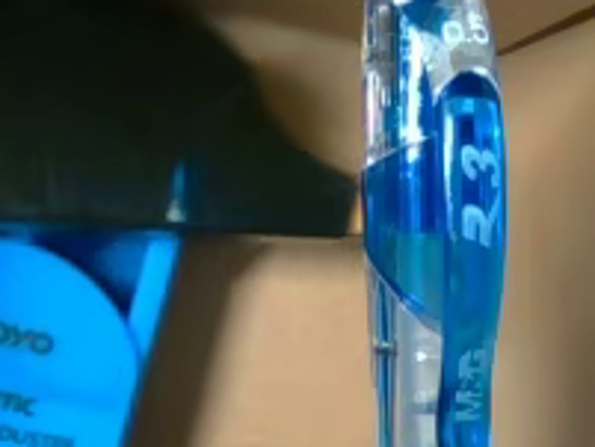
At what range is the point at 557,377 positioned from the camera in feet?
0.500

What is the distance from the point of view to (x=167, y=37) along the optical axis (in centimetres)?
16.7

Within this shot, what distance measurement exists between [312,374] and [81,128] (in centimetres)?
7.3

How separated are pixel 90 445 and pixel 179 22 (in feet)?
0.248

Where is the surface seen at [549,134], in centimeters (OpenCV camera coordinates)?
(4.3, -1.5, 15.9)

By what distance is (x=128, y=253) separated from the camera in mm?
177

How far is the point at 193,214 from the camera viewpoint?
0.166 meters

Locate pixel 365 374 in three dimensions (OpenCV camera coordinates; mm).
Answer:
(15, 32, 204)

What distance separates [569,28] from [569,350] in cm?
5.1

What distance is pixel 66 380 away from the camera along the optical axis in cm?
17.5

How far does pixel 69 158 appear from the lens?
6.35 inches

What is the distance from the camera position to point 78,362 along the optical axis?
6.90 inches

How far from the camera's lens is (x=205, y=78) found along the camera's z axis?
6.62 inches

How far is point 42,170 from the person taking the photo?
0.526 feet

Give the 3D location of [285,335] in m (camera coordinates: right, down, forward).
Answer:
(-0.002, 0.024, 0.202)

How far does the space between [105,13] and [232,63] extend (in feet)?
0.071
